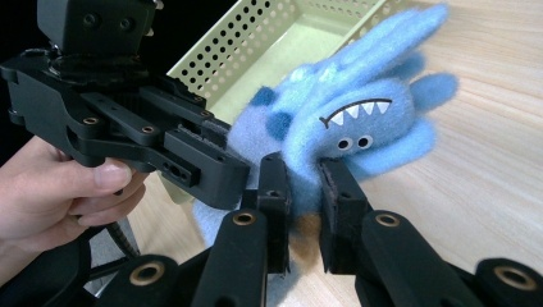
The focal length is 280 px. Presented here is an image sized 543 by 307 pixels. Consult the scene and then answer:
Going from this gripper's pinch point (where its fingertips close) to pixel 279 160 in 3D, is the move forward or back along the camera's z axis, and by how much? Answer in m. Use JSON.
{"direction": "back", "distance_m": 0.022}

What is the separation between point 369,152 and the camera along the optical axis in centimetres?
8.9

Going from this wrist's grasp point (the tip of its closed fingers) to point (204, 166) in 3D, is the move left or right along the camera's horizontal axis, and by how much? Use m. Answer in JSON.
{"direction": "left", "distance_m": 0.037}

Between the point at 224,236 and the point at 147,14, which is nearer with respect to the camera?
the point at 224,236

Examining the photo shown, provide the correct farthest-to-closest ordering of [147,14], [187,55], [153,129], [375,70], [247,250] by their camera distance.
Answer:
[187,55], [147,14], [153,129], [375,70], [247,250]

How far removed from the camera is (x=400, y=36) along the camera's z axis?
8.1 centimetres

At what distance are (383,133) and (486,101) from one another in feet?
0.703

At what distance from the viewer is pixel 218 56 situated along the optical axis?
394 millimetres

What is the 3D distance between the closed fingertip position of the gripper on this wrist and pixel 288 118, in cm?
2.3

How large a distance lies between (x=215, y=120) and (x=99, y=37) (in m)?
0.087

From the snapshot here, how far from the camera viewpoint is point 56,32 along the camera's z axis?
0.474ft

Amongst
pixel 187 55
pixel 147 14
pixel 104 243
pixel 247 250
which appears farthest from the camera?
pixel 104 243

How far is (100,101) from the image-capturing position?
134mm

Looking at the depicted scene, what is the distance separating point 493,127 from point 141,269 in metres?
0.268

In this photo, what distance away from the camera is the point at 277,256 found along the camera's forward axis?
0.069m

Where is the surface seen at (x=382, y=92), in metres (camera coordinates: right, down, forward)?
(0.032, -0.018, 0.080)

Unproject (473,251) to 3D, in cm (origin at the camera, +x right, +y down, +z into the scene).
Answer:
(13.9, 6.8, 19.0)

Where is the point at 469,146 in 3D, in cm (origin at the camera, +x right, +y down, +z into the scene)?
(16.1, -0.6, 22.4)

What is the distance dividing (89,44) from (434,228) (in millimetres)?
261

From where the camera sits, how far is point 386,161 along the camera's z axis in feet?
0.287

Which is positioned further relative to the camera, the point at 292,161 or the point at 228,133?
the point at 228,133

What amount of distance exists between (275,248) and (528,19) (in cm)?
32.7

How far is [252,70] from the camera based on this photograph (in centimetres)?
42.1

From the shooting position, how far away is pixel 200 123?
15.1 cm

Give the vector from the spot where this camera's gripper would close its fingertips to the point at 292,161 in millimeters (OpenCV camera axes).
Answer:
(-2, -4, -26)

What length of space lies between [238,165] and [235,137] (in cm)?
1.2

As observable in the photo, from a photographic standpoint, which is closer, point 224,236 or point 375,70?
point 224,236
